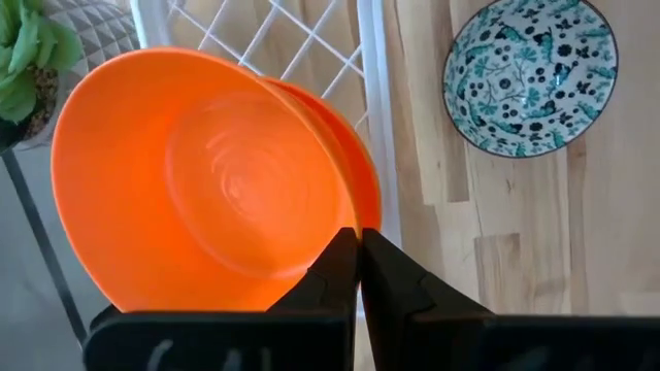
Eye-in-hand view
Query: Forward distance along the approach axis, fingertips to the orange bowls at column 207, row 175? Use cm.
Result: Roughly 5.1 centimetres ahead of the tips.
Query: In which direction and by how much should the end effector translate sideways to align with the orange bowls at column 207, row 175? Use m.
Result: Something like 0.068 metres to the left.
